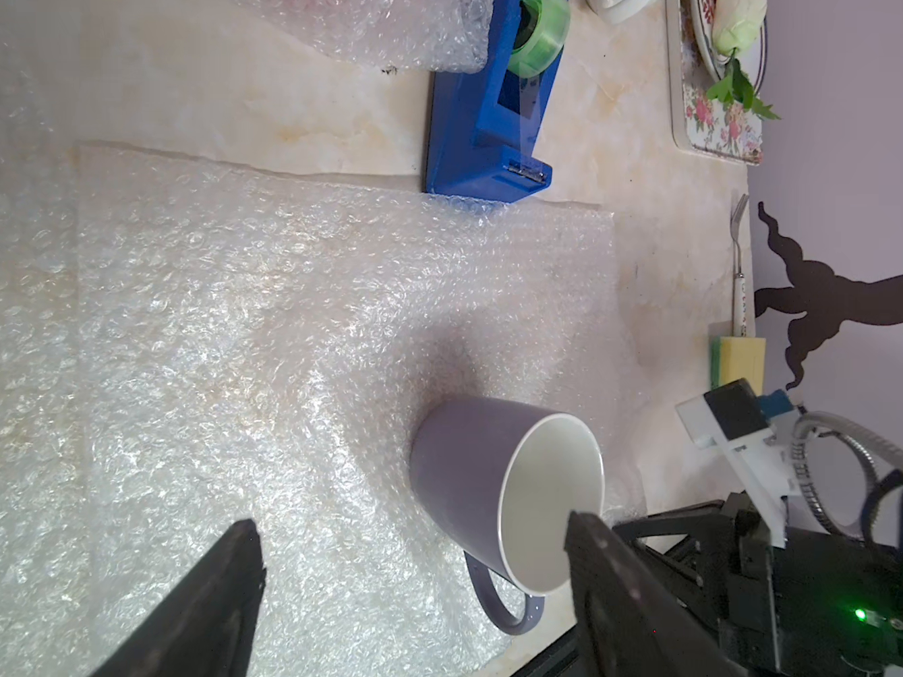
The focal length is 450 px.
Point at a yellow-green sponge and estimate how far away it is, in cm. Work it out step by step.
Pixel: (734, 352)
Opposite edges: (710, 363), (763, 366)
Apparent size = √((763 - 710)² + (366 - 363)²) = 53 px
Real size ≈ 6.5 cm
Distance = focal length · real size / apparent size = 450 · 6.5 / 53 = 55.2 cm
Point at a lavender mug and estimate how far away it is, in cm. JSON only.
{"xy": [505, 462], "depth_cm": 22.4}
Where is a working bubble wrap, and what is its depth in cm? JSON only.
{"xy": [289, 310], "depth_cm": 24.5}
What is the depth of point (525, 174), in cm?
26.5
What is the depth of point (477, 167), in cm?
26.4
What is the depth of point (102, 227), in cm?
19.8
